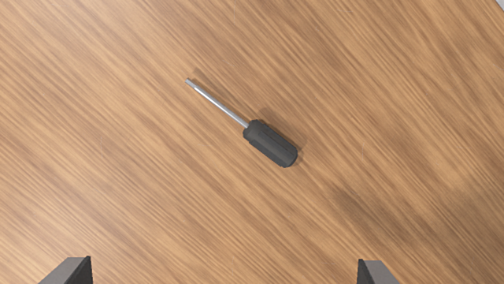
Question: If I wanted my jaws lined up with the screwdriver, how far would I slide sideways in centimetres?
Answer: 1.1 centimetres right

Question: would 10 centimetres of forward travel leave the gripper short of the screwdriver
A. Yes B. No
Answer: A

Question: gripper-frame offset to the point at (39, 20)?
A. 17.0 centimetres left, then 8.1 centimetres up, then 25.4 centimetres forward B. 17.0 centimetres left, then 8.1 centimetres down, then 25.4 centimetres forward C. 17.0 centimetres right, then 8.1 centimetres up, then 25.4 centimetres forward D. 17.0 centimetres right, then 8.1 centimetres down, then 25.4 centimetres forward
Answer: A

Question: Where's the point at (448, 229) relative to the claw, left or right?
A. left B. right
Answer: B

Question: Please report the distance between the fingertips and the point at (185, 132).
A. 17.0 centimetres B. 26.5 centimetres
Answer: B

